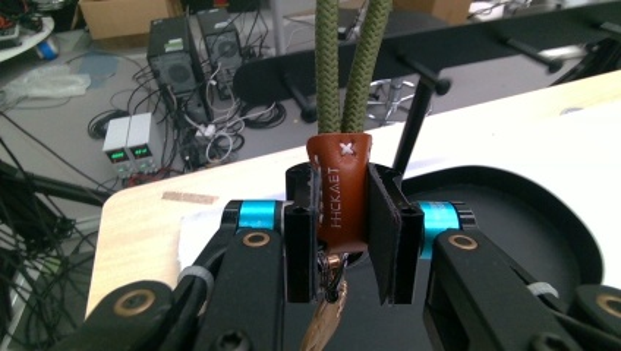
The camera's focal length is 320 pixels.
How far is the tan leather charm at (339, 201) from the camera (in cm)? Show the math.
Actual size ≈ 3.4 cm
Edges: (339, 133), (339, 252)
Size in pixels = 252 - 133 = 119 px
Depth = focal length · actual size / size in pixels = 320 · 3.4 / 119 = 9.1 cm
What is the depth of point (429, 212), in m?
0.08
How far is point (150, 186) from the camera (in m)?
0.39
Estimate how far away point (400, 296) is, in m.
0.08
